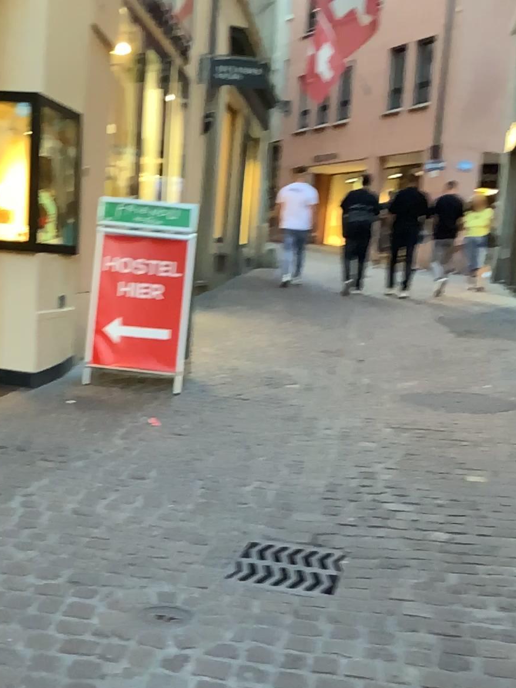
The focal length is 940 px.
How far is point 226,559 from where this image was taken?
10.5ft

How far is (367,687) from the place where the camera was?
7.73 ft

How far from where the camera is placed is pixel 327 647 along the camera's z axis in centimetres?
257

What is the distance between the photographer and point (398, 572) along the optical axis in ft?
10.4

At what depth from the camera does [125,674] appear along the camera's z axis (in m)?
2.33

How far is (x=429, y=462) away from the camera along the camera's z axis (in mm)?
4522

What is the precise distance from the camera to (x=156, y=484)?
396 cm

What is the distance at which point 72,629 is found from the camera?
2539 millimetres

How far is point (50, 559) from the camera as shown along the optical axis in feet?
9.95
